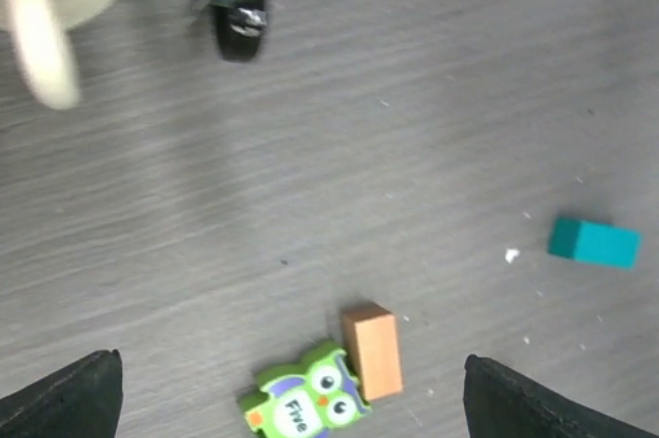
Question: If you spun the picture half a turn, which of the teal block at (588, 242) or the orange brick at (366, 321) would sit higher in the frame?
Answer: the orange brick

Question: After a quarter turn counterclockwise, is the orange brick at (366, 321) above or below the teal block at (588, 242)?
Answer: below

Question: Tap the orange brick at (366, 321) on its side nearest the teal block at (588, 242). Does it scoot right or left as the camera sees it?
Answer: left

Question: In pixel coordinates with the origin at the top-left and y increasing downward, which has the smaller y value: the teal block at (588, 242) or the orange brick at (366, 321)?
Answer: the teal block

